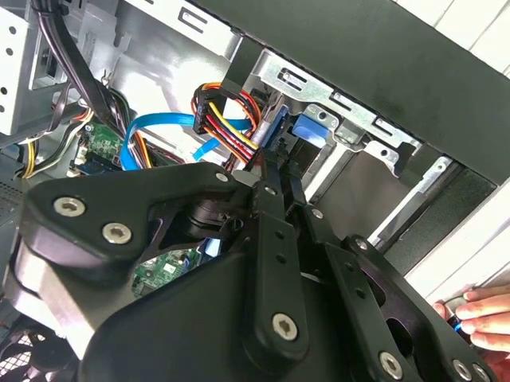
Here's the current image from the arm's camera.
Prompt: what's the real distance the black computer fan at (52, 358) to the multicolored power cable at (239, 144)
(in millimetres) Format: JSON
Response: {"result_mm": 333}

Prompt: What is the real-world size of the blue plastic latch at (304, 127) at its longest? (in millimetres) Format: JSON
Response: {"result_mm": 16}

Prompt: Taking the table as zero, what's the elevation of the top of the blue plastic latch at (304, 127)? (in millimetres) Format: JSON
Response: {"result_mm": 167}

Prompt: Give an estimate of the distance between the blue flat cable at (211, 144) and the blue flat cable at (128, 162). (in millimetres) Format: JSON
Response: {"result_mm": 121}

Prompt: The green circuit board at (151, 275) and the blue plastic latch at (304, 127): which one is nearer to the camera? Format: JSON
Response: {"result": "blue plastic latch"}

